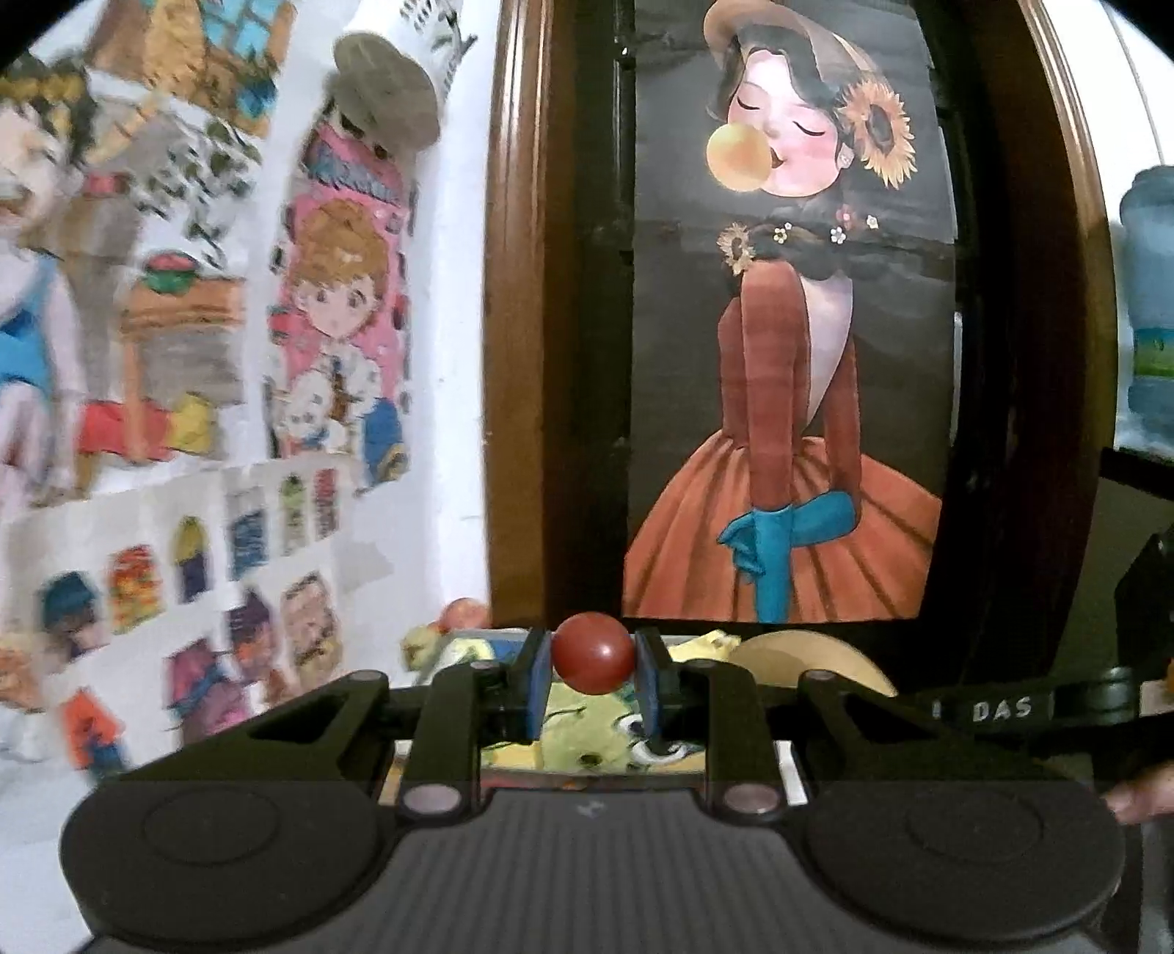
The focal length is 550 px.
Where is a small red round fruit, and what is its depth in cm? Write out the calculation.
Location: (593, 650)
Edge pixels: (593, 612), (593, 695)
Apparent size = 695 - 612 = 83 px
Actual size: about 2.1 cm
Distance from the camera = focal length * actual size / apparent size = 550 * 2.1 / 83 = 13.9 cm
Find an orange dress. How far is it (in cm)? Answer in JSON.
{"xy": [760, 461], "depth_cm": 88.8}
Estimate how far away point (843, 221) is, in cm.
77.4
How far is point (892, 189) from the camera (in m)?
0.746
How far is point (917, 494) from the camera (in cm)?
87.6
